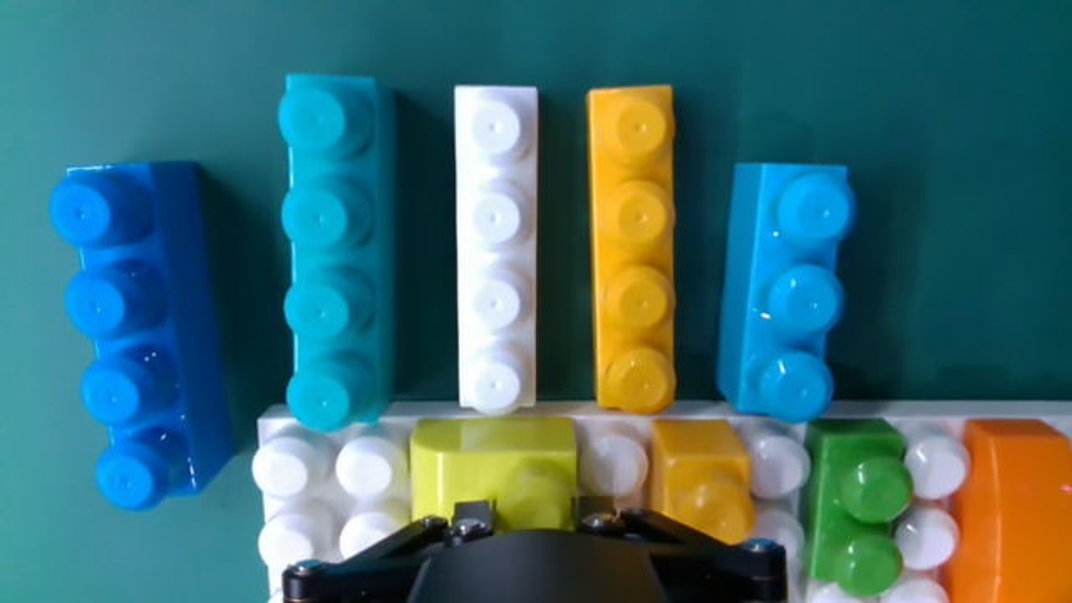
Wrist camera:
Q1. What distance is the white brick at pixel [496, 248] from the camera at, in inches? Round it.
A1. Somewhere near 11 in.

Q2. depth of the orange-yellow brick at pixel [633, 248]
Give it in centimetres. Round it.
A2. Roughly 28 cm.

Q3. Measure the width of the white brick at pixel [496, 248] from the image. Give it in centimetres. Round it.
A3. It's about 3 cm across.

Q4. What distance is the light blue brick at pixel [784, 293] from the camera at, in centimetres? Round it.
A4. The depth is 27 cm.

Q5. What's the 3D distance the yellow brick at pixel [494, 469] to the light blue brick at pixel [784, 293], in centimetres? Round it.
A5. The distance is about 12 cm.

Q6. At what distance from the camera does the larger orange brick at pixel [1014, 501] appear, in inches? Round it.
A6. Maybe 11 in.

